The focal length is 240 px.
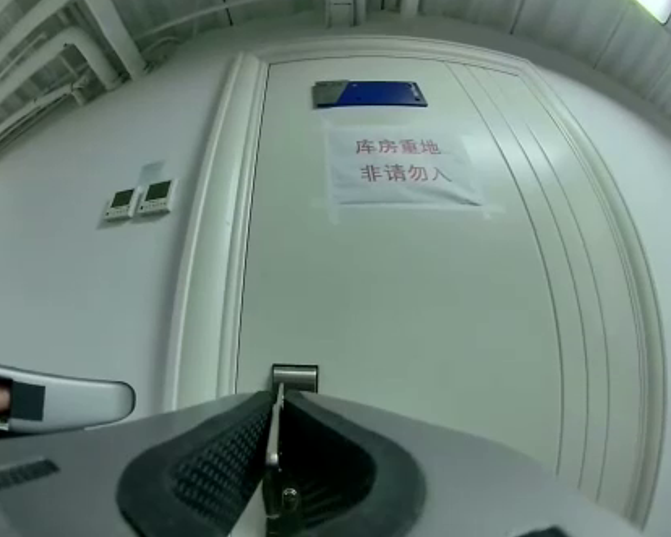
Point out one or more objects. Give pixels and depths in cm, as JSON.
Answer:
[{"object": "paper notice", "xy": [406, 169], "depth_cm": 48.3}, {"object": "lock plate", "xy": [295, 383], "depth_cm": 33.2}, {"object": "blue sign", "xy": [368, 93], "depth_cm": 57.1}]

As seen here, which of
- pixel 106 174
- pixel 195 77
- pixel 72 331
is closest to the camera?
pixel 72 331

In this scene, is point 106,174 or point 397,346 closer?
point 397,346

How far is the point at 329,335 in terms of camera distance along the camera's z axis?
369 mm

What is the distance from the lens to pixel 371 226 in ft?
1.43

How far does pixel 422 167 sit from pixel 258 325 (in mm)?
437

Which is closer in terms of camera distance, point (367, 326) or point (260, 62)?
point (367, 326)

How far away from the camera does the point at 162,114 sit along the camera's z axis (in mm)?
561

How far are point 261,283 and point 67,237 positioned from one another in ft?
1.92

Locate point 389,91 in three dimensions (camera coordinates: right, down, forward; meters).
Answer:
(0.158, -0.459, 0.578)

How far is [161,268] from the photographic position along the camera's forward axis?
389 millimetres

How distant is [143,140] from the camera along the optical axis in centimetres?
52.1

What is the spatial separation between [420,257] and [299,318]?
0.746 ft

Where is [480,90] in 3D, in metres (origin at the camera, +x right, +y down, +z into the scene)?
(0.450, -0.519, 0.612)

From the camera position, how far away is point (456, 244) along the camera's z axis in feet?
1.41

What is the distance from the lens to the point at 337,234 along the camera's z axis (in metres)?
0.43

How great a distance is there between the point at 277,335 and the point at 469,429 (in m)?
0.33

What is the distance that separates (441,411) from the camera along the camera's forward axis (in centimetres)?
33.5
